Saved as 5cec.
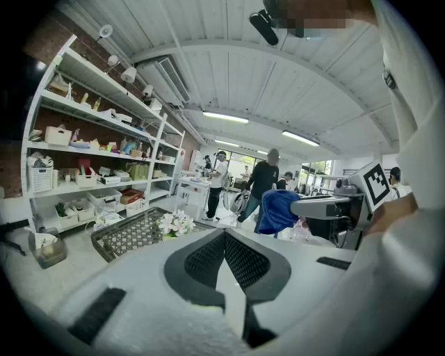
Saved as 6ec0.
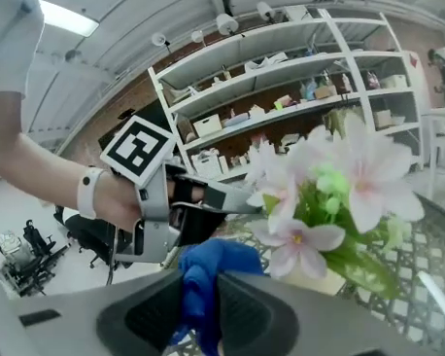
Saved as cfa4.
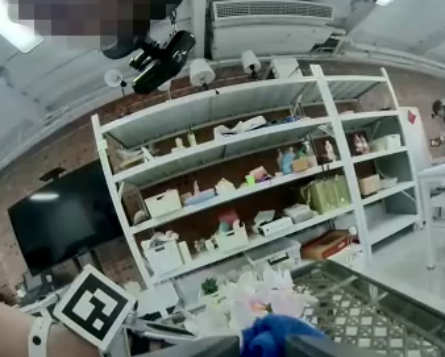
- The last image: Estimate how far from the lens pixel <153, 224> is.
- about 4.9 feet
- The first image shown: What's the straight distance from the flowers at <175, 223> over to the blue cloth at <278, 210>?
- about 1.6 feet
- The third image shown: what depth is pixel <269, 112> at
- about 7.7 feet
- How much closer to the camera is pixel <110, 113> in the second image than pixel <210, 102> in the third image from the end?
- 1.3 feet
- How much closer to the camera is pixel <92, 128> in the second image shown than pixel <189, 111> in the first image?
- 3.2 feet
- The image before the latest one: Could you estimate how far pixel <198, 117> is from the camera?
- about 6.5 feet
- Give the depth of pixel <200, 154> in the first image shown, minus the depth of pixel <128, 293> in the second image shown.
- 17.4 feet
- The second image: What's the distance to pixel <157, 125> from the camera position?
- about 5.4 feet
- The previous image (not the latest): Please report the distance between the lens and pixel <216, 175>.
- about 5.0 feet
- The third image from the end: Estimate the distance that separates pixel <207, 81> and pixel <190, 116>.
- about 6.9 feet
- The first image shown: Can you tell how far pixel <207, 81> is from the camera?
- about 5.8 feet
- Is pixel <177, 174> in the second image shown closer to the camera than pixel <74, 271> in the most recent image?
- yes
